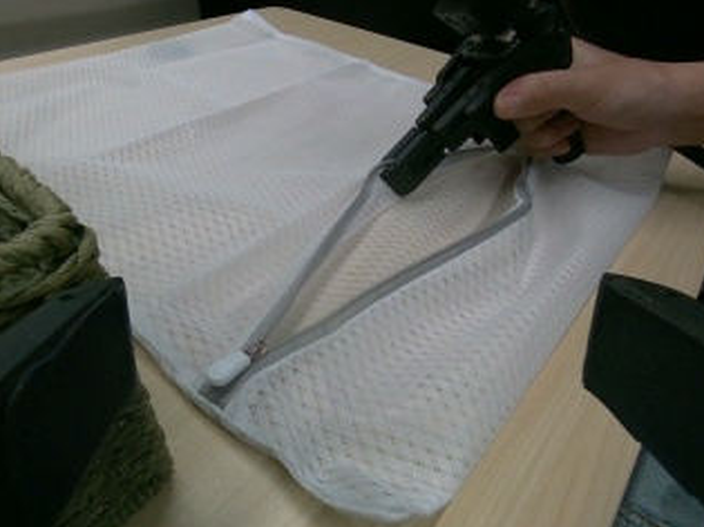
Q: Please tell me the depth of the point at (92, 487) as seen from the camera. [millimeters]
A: roughly 138 mm
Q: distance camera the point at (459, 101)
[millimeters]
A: roughly 308 mm
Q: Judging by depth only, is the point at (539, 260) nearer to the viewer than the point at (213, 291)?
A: no
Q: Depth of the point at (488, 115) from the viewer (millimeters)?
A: roughly 304 mm
